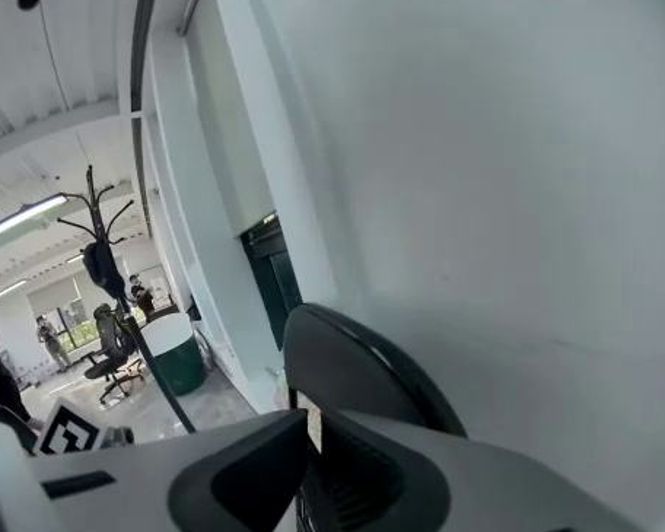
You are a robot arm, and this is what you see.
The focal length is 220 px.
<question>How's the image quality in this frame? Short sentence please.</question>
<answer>It's a bit soft and low-detail, with a tilted wide-angle view, but the room is lit well enough to make out.</answer>
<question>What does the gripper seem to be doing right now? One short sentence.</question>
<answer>No clear task is visible; the gripper isn't obviously holding anything and is just facing a black chair back by a wall.</answer>
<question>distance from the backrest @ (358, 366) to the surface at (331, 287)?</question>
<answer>~6.4 inches.</answer>
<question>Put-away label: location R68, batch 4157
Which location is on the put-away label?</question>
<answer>R68</answer>
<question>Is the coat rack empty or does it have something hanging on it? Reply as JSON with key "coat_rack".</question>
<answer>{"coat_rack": "something hanging on it"}</answer>
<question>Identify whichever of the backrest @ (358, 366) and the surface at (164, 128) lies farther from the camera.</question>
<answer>The surface at (164, 128).</answer>
